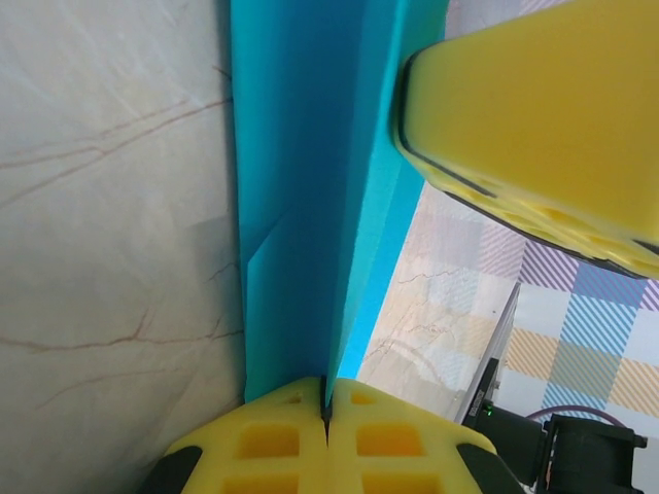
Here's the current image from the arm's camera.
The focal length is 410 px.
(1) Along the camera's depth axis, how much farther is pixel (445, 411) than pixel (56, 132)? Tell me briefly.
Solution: 0.25 m behind.
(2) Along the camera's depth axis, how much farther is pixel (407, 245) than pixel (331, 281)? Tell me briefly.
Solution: 0.07 m behind.
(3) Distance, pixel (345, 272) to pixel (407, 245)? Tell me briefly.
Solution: Somewhere around 0.08 m.
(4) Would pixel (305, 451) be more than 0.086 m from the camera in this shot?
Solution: no
